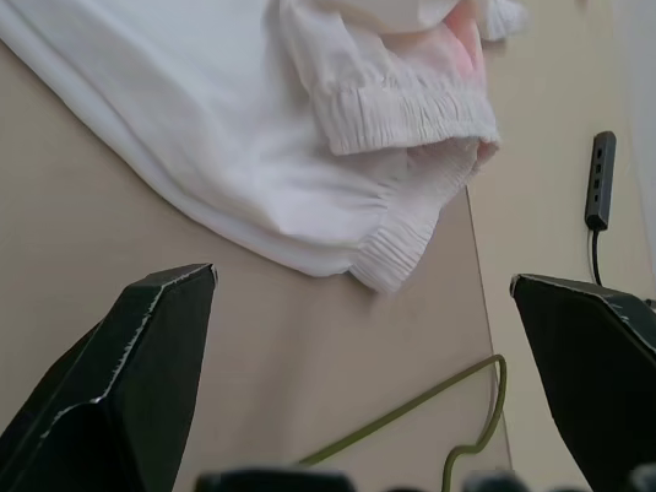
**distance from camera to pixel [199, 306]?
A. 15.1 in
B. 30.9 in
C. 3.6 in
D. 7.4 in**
C.

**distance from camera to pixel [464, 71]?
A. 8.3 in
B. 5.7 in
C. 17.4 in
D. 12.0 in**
A.

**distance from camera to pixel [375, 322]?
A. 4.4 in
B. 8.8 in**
B.

